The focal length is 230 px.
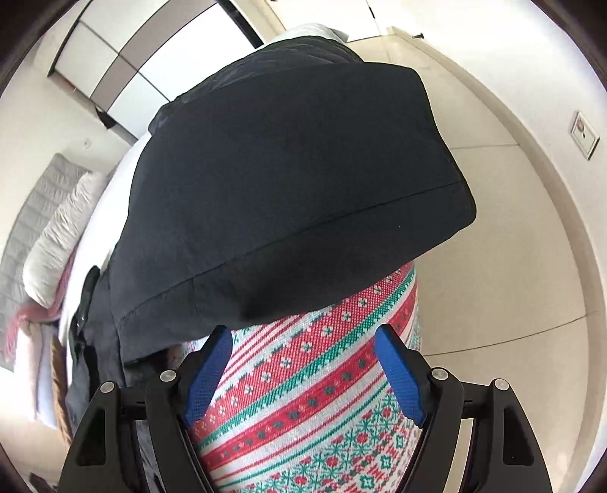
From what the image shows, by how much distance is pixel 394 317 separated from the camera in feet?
0.465

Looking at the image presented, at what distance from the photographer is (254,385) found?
5.44 inches

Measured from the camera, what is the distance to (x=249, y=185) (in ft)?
0.423

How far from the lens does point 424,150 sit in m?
0.123

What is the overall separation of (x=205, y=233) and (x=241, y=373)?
0.096m

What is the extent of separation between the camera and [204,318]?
140 millimetres

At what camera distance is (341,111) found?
125 millimetres

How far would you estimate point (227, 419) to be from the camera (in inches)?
5.32

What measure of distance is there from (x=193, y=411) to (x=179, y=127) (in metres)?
0.181

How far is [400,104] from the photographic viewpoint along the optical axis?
0.123m

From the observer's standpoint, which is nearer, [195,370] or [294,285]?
[195,370]

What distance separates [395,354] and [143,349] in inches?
7.61

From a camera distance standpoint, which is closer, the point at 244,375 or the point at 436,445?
the point at 436,445

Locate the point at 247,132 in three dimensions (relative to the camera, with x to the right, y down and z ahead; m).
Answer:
(-0.038, -0.085, 0.129)

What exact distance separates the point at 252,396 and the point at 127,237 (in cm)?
16.1

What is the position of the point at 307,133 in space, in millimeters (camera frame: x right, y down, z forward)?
(1, -79, 126)

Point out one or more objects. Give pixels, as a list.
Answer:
- blanket [323,398]

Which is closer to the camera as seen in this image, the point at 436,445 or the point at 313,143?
the point at 436,445
